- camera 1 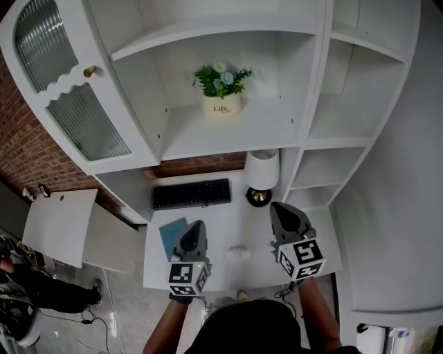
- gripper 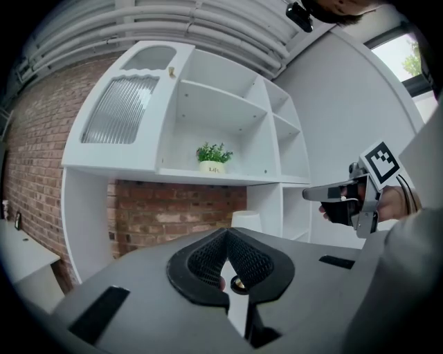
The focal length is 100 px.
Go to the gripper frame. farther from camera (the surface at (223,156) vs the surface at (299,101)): surface at (299,101)
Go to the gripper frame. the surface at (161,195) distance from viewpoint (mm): 467
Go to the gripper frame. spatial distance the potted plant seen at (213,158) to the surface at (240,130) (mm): 273
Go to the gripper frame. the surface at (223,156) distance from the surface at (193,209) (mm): 312
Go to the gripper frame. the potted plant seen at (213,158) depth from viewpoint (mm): 436
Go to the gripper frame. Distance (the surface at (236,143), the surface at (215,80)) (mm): 423
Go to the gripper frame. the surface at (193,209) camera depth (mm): 519
